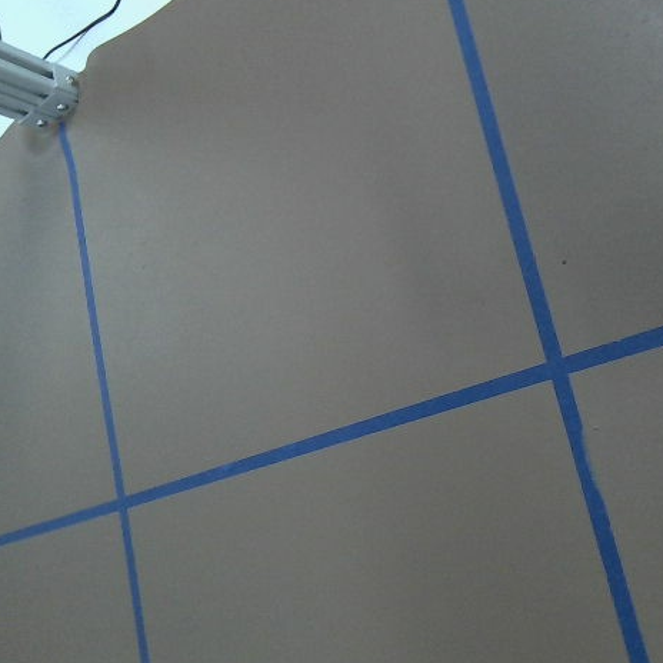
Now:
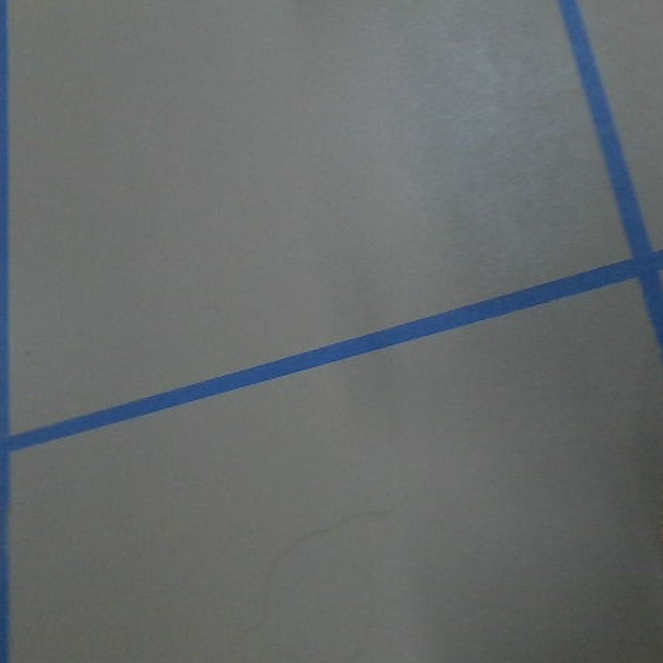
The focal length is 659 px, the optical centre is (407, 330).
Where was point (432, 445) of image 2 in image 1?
out of view
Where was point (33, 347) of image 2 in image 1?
[564, 257]
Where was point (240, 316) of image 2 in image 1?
out of view
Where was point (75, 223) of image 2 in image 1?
[588, 106]
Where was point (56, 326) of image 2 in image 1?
[591, 229]
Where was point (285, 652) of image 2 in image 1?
out of view
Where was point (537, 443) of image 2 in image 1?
out of view
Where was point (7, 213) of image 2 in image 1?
[488, 110]
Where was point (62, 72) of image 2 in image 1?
out of view
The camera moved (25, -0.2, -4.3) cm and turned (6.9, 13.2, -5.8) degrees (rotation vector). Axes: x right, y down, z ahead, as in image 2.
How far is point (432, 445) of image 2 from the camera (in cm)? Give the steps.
Same point in image 1: out of view, so can't triangulate
Depth by eye ≈ 34.7 cm
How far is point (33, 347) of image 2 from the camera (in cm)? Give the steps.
Same point in image 1: (564, 257)
Lens distortion: small
Corrected for the turn = (564, 257) rotated by (-6.9, -13.2, 5.8) degrees = (411, 346)
Shift in x = 411 - 33 = 378 px
Pixels from centre = 411 - 407 = 4 px
Depth = (focal length · move right - pixels from centre · move ahead) / shift = (659 · 25 - 4 · (-4.3)) / 378 = (16475 - (-17.2)) / 378 = 16492.2 / 378 = 43.6 cm
